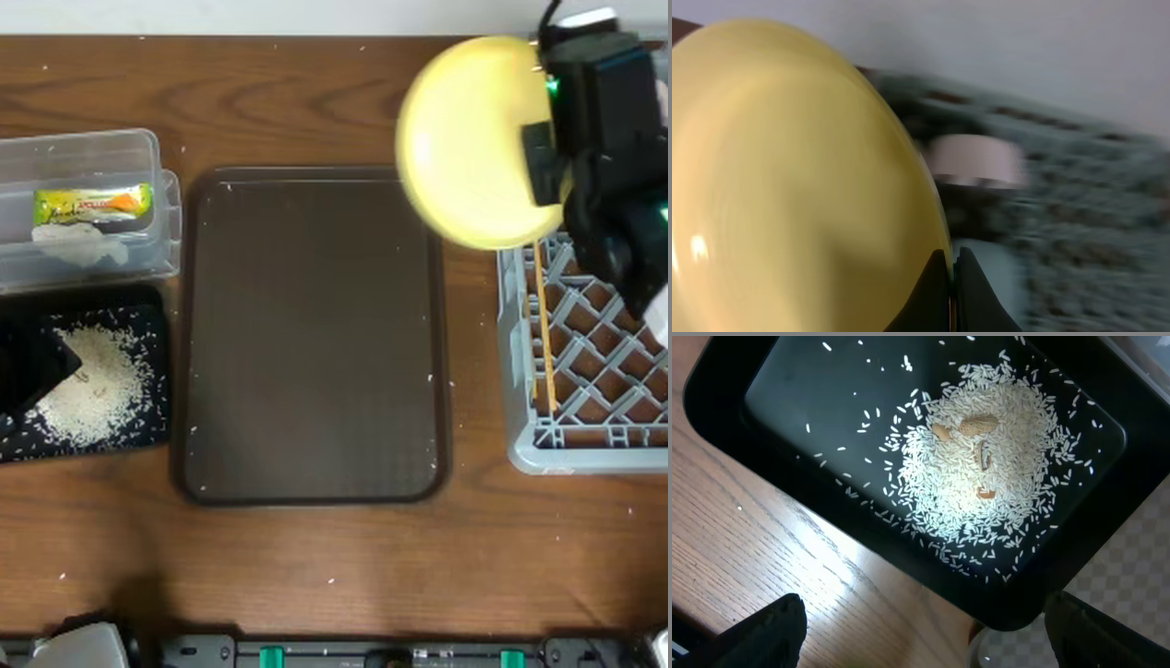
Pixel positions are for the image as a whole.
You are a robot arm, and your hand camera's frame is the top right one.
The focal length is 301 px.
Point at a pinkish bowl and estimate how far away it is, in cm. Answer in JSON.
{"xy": [971, 159], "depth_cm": 35.5}
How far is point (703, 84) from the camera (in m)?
0.110
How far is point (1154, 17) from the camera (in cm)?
35.8
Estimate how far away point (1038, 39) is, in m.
0.397
